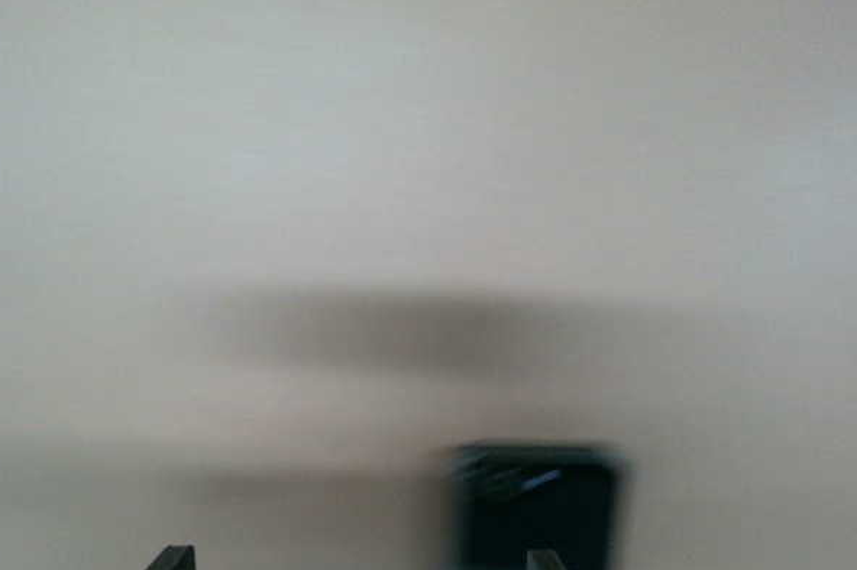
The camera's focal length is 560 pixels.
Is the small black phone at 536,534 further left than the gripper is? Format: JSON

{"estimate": false}

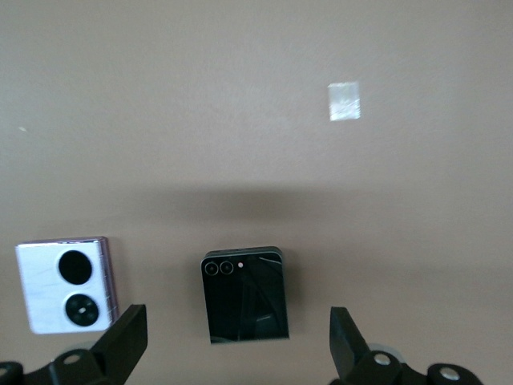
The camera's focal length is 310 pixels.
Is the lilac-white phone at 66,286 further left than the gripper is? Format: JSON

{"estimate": true}

